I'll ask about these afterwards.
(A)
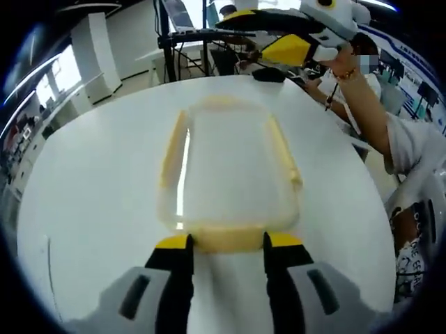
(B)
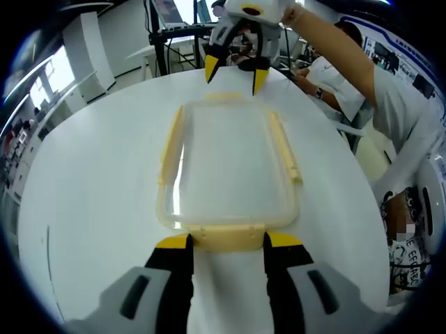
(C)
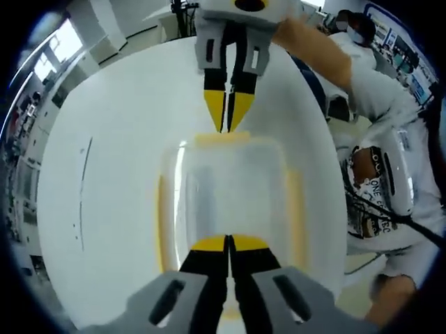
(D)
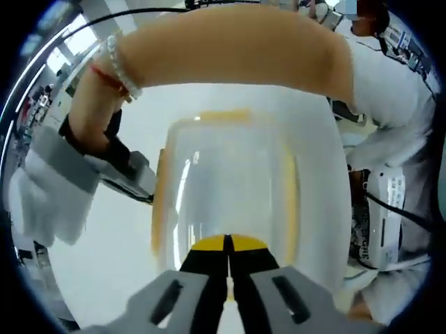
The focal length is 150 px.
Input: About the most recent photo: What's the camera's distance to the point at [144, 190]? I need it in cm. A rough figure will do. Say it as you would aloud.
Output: Twelve centimetres.
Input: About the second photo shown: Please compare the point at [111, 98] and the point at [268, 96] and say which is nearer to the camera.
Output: The point at [268, 96].
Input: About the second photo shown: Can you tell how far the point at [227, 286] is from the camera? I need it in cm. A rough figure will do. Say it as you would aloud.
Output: Ten centimetres.
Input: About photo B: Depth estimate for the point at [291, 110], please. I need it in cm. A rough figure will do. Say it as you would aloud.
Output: Twenty-three centimetres.
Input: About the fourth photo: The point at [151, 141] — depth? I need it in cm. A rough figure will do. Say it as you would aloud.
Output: Twenty-six centimetres.
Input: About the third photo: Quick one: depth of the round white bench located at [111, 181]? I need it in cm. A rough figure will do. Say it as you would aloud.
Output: Twenty-three centimetres.
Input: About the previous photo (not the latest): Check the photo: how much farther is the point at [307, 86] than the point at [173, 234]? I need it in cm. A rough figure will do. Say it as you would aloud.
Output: Nine centimetres.
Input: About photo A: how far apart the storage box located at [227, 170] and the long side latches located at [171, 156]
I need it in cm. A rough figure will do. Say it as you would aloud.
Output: Seven centimetres.
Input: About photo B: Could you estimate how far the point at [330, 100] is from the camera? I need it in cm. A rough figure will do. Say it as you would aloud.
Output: Fifty-four centimetres.
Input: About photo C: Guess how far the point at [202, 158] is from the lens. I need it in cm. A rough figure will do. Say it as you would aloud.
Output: Twenty-three centimetres.
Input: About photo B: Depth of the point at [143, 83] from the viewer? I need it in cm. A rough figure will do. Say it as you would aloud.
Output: Thirty-four centimetres.
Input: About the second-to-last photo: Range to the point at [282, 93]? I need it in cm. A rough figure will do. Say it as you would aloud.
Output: Twenty-eight centimetres.
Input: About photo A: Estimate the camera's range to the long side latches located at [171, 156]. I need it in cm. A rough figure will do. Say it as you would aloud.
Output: Eighteen centimetres.
